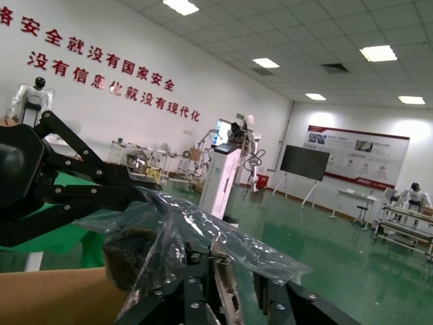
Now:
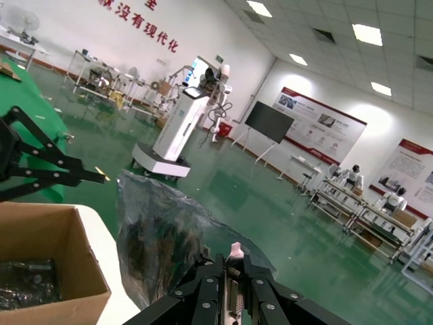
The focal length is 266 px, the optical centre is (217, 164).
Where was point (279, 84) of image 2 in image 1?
[303, 125]
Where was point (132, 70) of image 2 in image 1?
[164, 145]
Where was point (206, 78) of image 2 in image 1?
[233, 132]
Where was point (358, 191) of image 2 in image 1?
[429, 210]
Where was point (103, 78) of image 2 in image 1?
[139, 159]
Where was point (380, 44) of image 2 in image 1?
[395, 58]
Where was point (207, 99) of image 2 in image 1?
[239, 151]
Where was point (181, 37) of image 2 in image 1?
[201, 106]
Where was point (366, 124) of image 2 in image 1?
[409, 139]
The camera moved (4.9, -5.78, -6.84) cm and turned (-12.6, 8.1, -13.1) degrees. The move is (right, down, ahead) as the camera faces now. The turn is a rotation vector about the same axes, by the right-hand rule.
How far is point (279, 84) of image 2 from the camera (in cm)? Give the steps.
Same point in image 1: (303, 125)
Lens distortion: small
Without the rotation = (303, 125) rotated by (12.6, -8.1, 13.1) degrees = (280, 82)
Parallax in y = 82 − 84 = -2 px, too small to triangulate
Depth ≈ 979.8 cm
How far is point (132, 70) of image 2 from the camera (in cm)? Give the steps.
Same point in image 1: (164, 145)
Lens distortion: small
Without the rotation = (164, 145) rotated by (12.6, -8.1, 13.1) degrees = (133, 65)
Parallax in y = 65 − 70 = -5 px, too small to triangulate
Depth ≈ 727.2 cm
